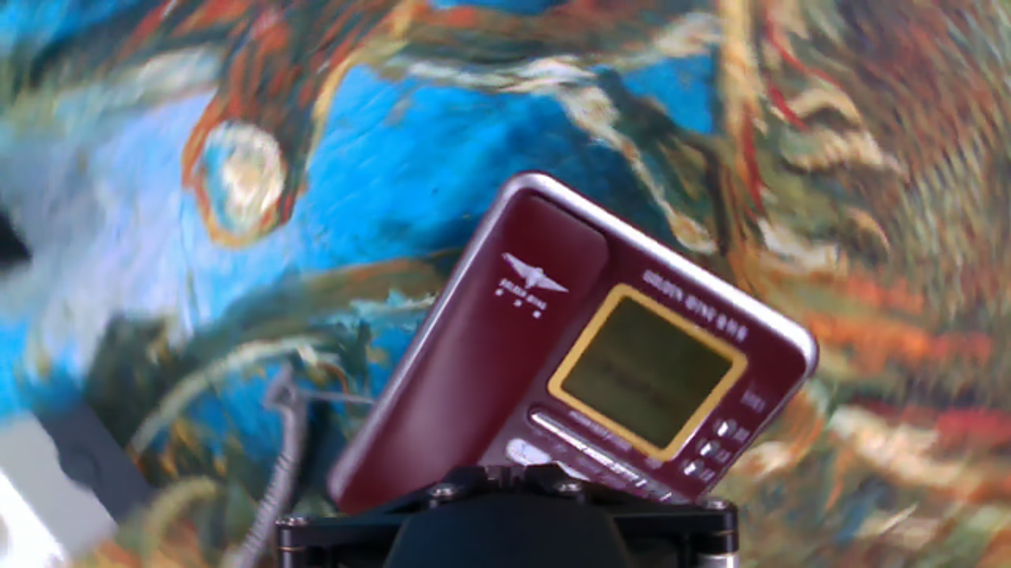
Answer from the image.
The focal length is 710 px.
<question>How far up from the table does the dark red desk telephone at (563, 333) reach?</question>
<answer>The dark red desk telephone at (563, 333) stands 68 mm high.</answer>
